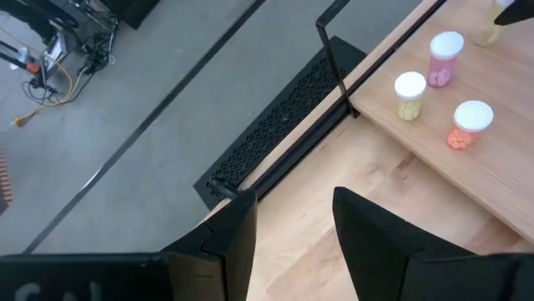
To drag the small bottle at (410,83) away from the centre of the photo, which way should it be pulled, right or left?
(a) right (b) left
(a)
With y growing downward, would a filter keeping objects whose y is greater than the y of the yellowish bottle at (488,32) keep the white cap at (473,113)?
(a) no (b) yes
(b)
